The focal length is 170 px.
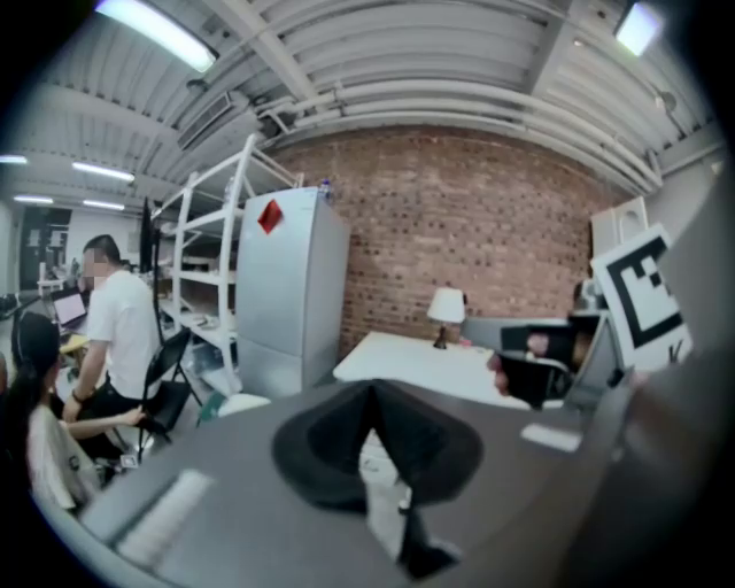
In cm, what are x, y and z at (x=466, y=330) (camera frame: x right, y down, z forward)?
(8.7, 3.2, 13.9)

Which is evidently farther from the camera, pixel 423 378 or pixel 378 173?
pixel 378 173

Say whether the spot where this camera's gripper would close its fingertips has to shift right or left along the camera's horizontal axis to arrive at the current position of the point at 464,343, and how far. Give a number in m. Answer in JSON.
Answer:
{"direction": "right", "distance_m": 0.570}

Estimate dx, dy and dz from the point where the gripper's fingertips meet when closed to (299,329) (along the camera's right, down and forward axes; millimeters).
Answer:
(-339, 113, 673)

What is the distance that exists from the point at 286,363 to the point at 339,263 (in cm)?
68.6

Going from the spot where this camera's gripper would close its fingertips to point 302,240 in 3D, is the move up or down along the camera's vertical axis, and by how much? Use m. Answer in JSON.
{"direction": "up", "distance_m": 0.301}

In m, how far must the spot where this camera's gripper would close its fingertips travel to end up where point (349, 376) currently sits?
0.551

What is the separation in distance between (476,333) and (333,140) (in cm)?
194.2

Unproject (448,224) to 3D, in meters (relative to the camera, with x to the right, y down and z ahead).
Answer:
(0.571, -0.501, 1.126)

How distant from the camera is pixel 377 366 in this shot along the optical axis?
0.692 metres

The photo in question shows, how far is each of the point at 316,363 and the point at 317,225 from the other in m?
0.776

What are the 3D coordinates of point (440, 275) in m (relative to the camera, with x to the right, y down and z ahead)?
(0.505, -0.136, 1.164)

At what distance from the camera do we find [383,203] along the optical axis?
1.234 meters

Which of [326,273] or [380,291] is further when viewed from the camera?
[380,291]

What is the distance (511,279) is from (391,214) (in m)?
1.010

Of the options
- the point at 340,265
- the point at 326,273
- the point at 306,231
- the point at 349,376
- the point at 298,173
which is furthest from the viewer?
the point at 298,173

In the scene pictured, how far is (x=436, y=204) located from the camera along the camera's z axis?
113.6cm

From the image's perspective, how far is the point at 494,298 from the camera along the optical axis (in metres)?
1.075

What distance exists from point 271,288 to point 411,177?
4.109 ft

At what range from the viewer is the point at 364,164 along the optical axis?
1.248 meters

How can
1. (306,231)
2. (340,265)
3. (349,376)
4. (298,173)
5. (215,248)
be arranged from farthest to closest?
(215,248) > (298,173) > (340,265) > (306,231) > (349,376)

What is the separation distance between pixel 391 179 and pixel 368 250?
0.603 m

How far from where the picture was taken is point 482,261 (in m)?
1.083

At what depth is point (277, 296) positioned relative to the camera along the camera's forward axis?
2.622 ft

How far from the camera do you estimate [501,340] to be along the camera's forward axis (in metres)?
0.106

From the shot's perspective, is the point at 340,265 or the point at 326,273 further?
the point at 340,265

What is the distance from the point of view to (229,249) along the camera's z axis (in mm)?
847
